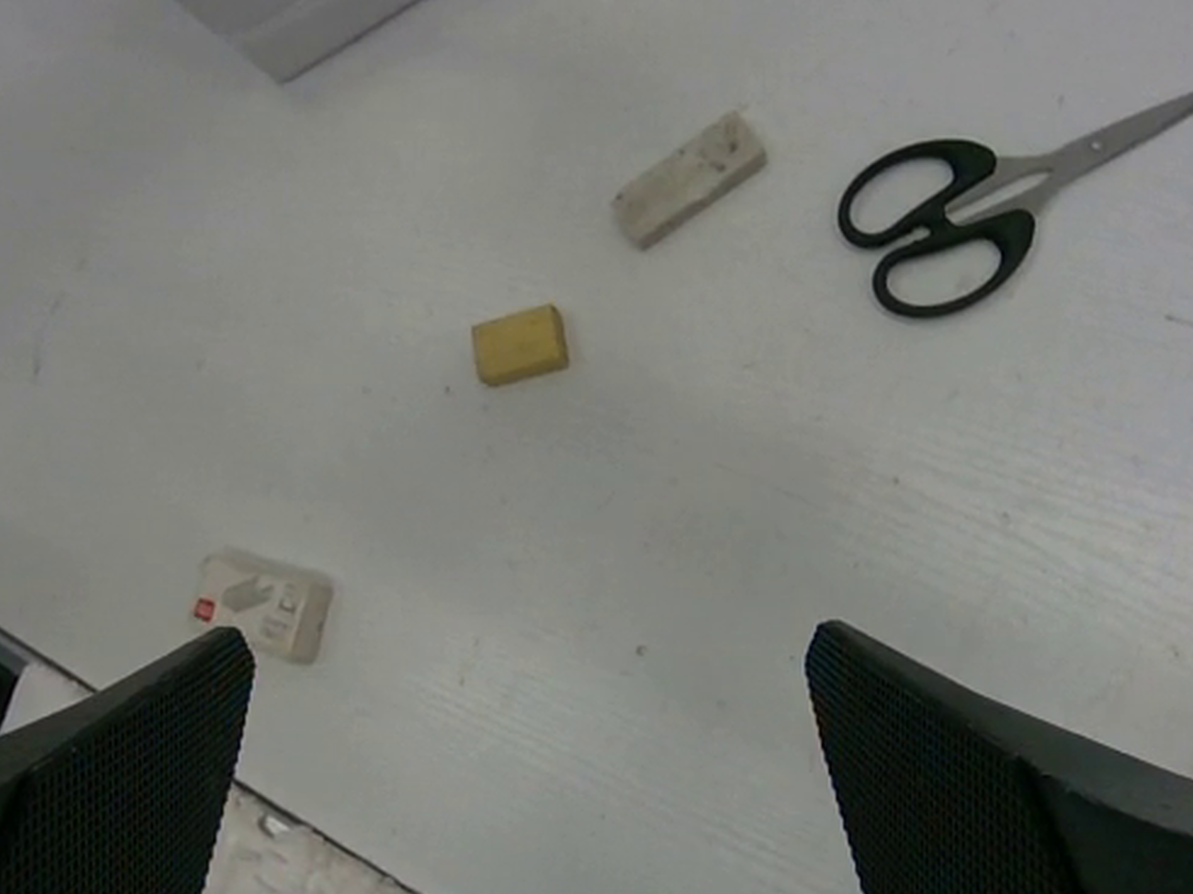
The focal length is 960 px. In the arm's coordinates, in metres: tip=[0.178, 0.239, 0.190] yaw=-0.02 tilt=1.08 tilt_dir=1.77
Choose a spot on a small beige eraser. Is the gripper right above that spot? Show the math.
Small beige eraser: at (278, 603)
Where the gripper would land: (740, 649)
Gap right in the picture ≈ -0.172 m
Gap up in the picture ≈ 0.018 m
Picture right, in the arm's axes = (cos(yaw), sin(yaw)) = (cos(-0.02), sin(-0.02)) = (1.000, -0.020)
Picture up, in the arm's axes = (-sin(yaw), cos(yaw)) = (0.020, 1.000)
Move = gap right × picture right + gap up × picture up = -0.172 × (1.000, -0.020) + 0.018 × (0.020, 1.000) = (-0.172, 0.021) m
Goal = tip + move = (0.178, 0.239) + (-0.172, 0.021) = (0.006, 0.260) m
Length of the move = √((-0.172)² + 0.021²) = 0.173 m
Lined up (within 0.02 m)? 0.173 ≥ 0.02, so no
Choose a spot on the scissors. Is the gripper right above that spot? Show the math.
Scissors: at (980, 171)
Where the gripper would land: (740, 649)
Gap right in the picture ≈ 0.083 m
Gap up in the picture ≈ 0.153 m
Picture right, in the arm's axes = (cos(yaw), sin(yaw)) = (cos(-0.02), sin(-0.02)) = (1.000, -0.020)
Picture up, in the arm's axes = (-sin(yaw), cos(yaw)) = (0.020, 1.000)
Move = gap right × picture right + gap up × picture up = 0.083 × (1.000, -0.020) + 0.153 × (0.020, 1.000) = (0.086, 0.151) m
Goal = tip + move = (0.178, 0.239) + (0.086, 0.151) = (0.264, 0.390) m
Length of the move = √(0.086² + 0.151²) = 0.174 m
Lined up (within 0.02 m)? 0.174 ≥ 0.02, so no
